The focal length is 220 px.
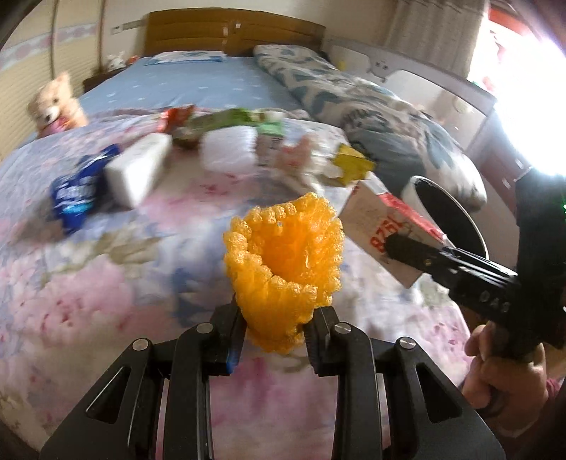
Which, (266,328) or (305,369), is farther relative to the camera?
(305,369)

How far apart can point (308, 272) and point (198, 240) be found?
123 millimetres

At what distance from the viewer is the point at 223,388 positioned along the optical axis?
0.108 m

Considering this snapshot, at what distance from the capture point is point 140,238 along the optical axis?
16.6cm

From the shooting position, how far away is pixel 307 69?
3.532 feet

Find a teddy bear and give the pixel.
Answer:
(57,105)

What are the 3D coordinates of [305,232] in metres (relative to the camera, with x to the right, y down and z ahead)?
(0.013, 0.000, 0.086)

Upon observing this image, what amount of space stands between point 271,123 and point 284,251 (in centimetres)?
22.9

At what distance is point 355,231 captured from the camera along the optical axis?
0.507 ft

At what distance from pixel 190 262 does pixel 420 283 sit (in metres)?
0.227

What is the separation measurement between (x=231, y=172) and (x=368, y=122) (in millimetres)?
391

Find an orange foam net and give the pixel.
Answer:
[286,262]

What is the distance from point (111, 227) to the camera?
0.166m

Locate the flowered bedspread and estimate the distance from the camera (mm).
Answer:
[105, 301], 124 mm

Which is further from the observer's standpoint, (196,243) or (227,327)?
(196,243)

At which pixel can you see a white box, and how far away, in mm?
(138, 170), 167 mm

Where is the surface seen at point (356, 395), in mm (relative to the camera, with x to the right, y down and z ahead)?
(23, 44, 43)

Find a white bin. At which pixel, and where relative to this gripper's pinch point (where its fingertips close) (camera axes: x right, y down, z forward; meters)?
[414,187], offset (0.213, -0.102, 0.142)

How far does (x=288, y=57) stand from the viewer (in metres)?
1.350

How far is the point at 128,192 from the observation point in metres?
0.167

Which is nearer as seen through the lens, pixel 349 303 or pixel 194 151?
pixel 349 303

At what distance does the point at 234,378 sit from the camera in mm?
114
